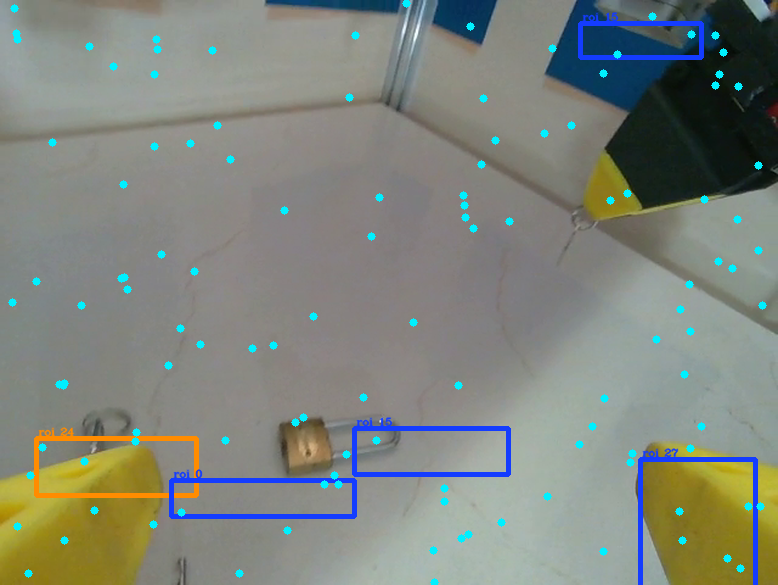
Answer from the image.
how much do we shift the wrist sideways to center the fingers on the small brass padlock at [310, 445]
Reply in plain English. Close to 47 mm left.
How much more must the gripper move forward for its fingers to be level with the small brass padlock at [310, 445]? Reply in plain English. I'd say 136 mm.
